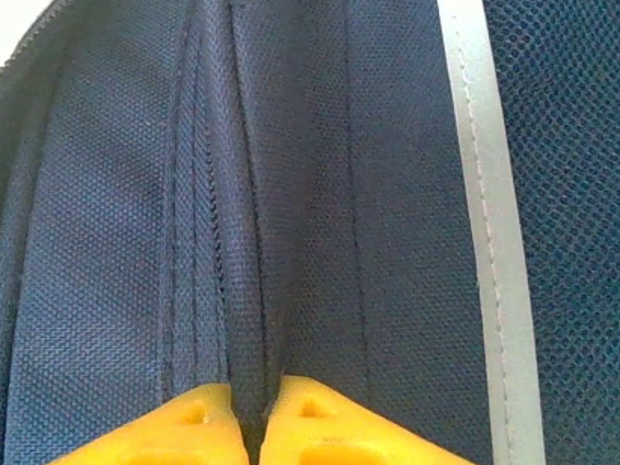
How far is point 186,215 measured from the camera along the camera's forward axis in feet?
0.354

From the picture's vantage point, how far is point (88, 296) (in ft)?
0.344

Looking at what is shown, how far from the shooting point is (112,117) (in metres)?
0.112

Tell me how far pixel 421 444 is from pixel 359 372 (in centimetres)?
3.5

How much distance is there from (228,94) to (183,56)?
0.028 metres

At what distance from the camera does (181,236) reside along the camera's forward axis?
0.107 meters

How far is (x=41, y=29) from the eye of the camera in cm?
10.1

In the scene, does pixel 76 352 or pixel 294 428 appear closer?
pixel 294 428

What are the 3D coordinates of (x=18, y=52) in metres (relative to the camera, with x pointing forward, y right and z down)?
(0.098, -0.051, -0.032)

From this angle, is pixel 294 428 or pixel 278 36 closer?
pixel 294 428

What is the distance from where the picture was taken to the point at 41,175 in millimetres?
108

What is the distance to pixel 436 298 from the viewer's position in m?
0.112

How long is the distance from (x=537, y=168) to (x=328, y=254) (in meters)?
0.042

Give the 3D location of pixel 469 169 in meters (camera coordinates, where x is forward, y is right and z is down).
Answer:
(0.117, 0.030, -0.012)

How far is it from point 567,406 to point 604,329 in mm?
15

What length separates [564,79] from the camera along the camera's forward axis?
117mm

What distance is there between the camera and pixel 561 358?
0.109 meters

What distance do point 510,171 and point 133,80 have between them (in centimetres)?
7.5

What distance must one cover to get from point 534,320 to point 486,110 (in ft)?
0.130

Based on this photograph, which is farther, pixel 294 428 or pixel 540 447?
pixel 540 447

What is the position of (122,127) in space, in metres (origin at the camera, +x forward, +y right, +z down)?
(0.112, -0.037, -0.020)
